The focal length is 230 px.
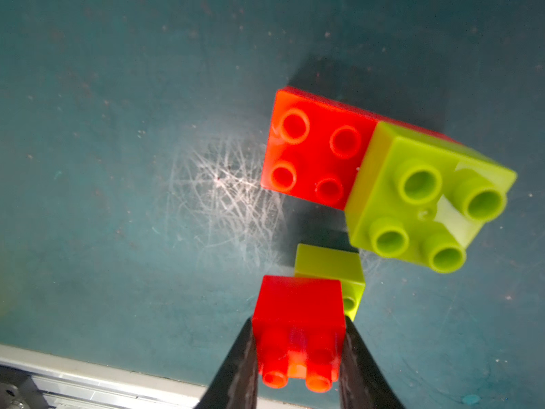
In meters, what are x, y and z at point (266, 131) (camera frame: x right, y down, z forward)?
(-0.002, -0.028, 0.095)

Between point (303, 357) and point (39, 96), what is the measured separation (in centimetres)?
14.8

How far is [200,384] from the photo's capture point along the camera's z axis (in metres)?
0.198

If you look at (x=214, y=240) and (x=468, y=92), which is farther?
(x=214, y=240)

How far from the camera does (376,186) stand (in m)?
0.059

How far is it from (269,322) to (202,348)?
0.121 meters

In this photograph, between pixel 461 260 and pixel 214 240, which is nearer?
pixel 461 260

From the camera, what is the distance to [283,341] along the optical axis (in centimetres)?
8.1

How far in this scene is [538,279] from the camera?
0.344 feet

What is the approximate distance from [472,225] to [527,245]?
7.8 centimetres

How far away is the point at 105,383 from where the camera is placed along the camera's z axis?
0.212 meters

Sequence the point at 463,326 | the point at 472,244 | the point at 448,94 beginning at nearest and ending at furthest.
1. the point at 448,94
2. the point at 472,244
3. the point at 463,326

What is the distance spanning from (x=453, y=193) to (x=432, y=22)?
56mm

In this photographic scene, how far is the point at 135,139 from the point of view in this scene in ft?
0.351

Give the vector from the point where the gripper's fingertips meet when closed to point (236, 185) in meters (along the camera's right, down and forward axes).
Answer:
(-0.025, -0.058, 0.014)

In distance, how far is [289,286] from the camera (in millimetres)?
91

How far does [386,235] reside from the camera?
0.207 ft

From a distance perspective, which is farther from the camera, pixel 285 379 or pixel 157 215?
pixel 157 215

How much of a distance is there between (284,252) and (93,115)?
10.4 centimetres

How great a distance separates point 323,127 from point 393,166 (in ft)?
0.081

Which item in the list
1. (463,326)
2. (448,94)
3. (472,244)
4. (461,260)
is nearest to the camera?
(461,260)

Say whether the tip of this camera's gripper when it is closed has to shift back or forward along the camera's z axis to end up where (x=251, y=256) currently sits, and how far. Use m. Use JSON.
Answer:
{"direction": "forward", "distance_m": 0.032}

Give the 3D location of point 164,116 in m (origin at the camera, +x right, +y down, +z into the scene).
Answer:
(-0.045, -0.035, 0.100)

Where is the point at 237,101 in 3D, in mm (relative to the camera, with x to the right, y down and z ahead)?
(-14, -38, 92)

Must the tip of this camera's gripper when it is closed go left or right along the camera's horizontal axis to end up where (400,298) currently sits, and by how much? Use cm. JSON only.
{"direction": "right", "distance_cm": 6.4}

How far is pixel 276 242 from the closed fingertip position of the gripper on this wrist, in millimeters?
40

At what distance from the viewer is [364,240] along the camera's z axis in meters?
0.066
